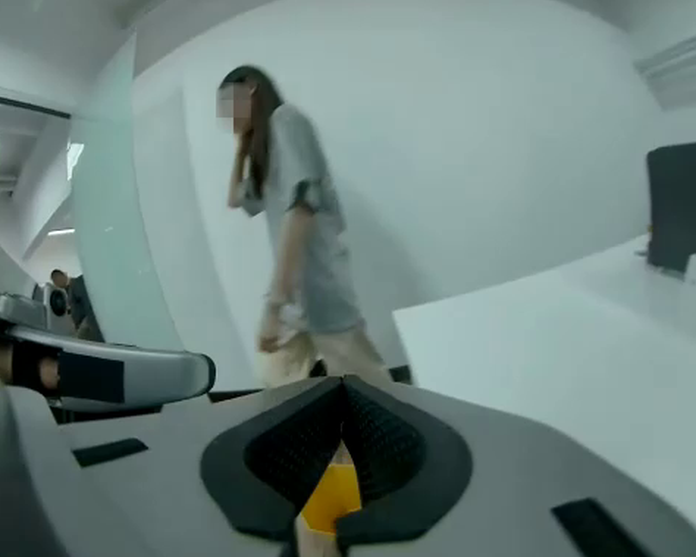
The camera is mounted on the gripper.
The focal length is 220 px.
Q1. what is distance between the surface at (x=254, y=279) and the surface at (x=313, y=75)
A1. 116.5 centimeters

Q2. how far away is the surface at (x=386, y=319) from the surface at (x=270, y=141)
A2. 100.4 centimeters

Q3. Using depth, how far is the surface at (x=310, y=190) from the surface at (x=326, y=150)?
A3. 70.8 centimeters

